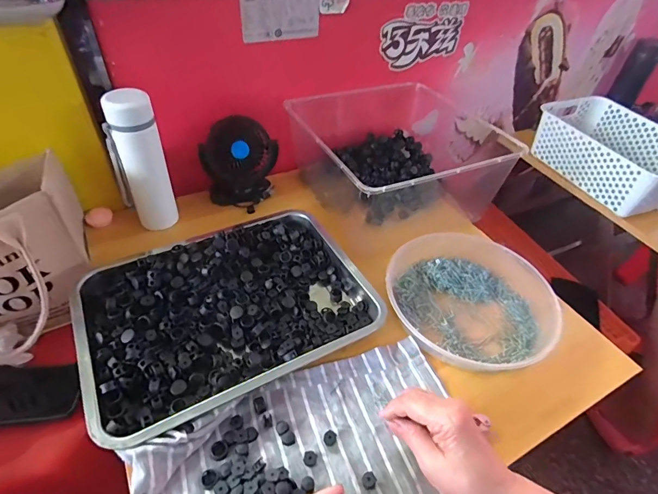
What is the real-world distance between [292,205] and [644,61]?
998mm

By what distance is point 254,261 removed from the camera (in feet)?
1.893

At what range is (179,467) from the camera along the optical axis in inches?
15.60

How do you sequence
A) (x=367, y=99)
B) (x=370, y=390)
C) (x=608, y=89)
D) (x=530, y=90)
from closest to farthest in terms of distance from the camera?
(x=370, y=390), (x=367, y=99), (x=530, y=90), (x=608, y=89)

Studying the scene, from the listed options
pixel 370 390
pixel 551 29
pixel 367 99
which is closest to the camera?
pixel 370 390

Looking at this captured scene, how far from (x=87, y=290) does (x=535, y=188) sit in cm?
134.5

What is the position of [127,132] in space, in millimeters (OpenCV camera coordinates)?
(-270, -153, 531)

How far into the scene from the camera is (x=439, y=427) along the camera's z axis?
1.168 ft

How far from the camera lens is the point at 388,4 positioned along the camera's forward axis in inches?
25.97

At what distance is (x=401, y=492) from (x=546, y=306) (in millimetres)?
310

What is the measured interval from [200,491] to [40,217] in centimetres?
36.5

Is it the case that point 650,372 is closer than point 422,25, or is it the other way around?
point 422,25

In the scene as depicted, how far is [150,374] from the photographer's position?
1.427 ft

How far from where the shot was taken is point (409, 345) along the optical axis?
1.643 feet

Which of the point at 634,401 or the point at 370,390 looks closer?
the point at 370,390

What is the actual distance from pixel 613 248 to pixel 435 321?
1067 millimetres

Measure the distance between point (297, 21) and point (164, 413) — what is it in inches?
22.63

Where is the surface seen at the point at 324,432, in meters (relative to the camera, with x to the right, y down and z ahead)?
(-0.004, 0.199, 0.426)

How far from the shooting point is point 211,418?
0.411 metres

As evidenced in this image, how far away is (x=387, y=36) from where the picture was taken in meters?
0.697

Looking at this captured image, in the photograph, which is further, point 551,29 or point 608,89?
point 608,89

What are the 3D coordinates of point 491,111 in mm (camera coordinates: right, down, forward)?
(387, -322, 947)

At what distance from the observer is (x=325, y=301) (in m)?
0.559
